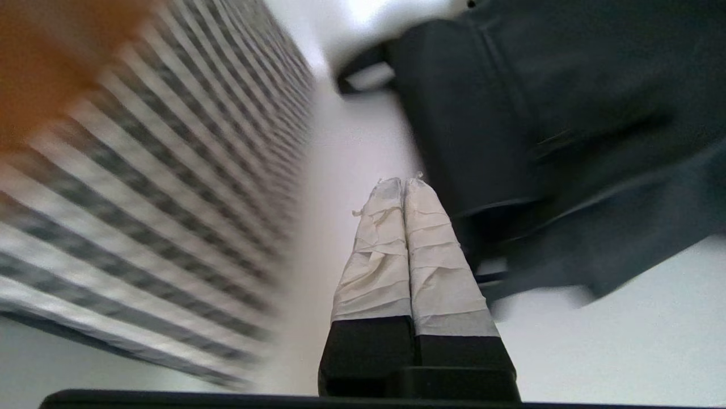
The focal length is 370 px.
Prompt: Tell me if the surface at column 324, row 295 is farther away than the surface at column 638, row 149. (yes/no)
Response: Yes.

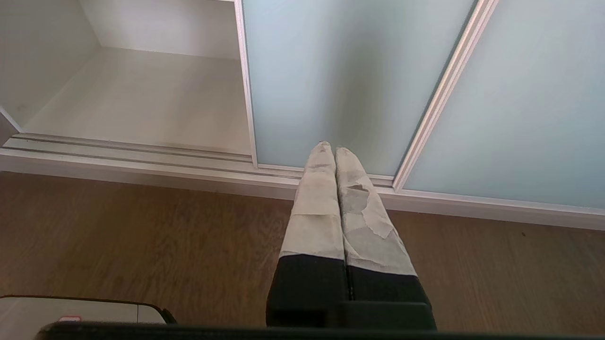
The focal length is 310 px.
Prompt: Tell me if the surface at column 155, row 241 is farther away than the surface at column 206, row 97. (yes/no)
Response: No.

